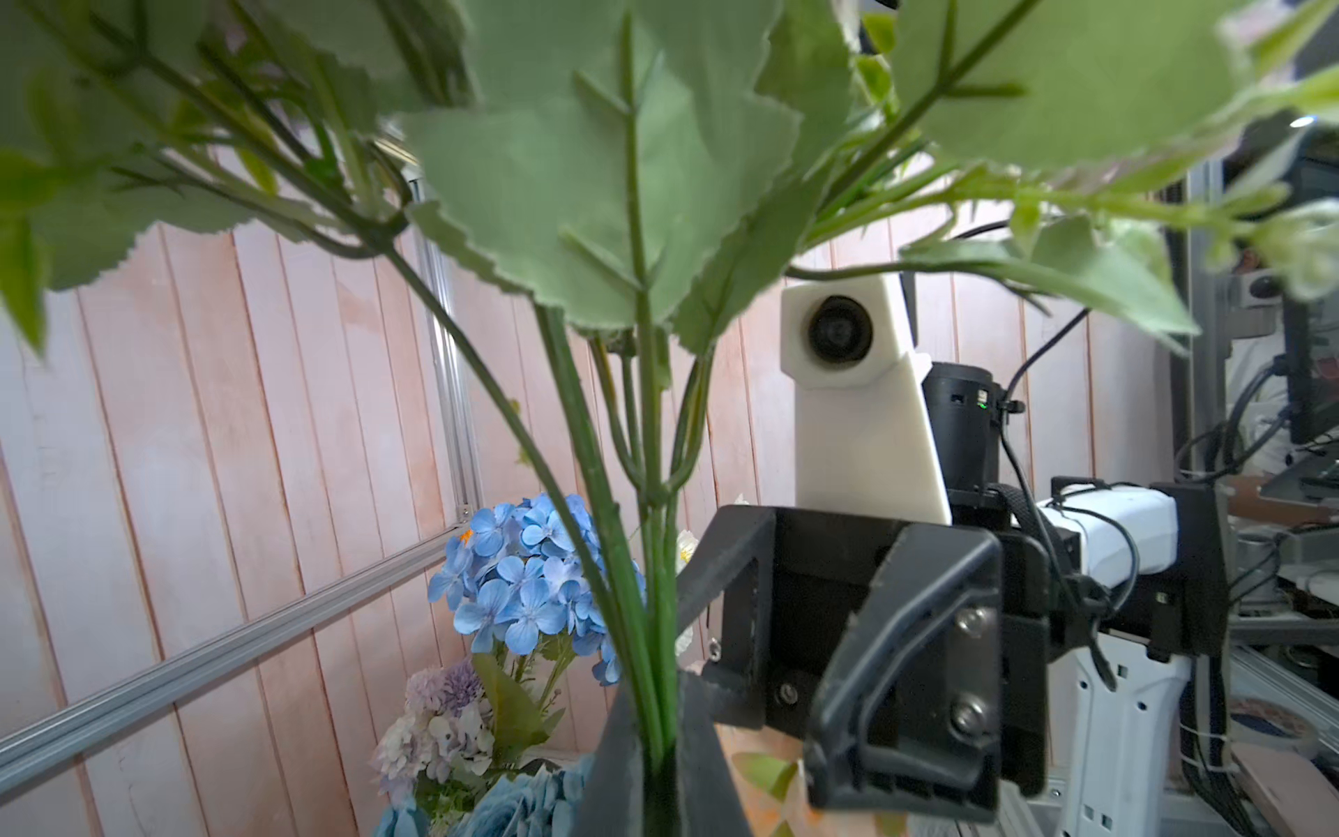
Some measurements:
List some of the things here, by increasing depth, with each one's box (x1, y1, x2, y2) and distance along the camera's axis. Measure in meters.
light blue flower: [499, 578, 566, 656]; 0.341 m
light blue flower: [454, 579, 513, 653]; 0.344 m
light blue flower: [497, 555, 544, 585]; 0.357 m
light blue flower: [543, 556, 585, 604]; 0.367 m
light blue flower: [428, 537, 477, 610]; 0.367 m
light blue flower: [521, 509, 575, 557]; 0.379 m
light blue flower: [470, 508, 505, 558]; 0.388 m
pale purple flower: [406, 667, 448, 715]; 0.442 m
pale purple flower: [443, 659, 483, 716]; 0.462 m

